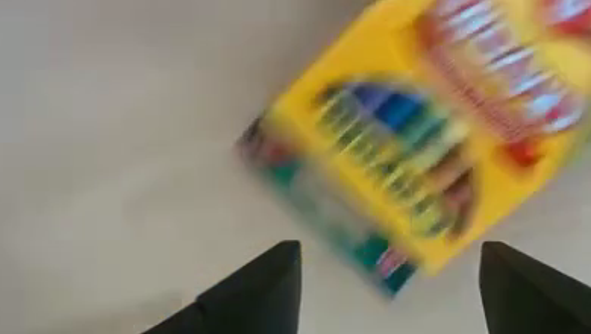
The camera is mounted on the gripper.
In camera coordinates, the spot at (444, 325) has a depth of 0.168 m.
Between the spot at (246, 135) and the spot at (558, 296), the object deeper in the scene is the spot at (246, 135).
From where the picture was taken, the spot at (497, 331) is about 0.091 m away.
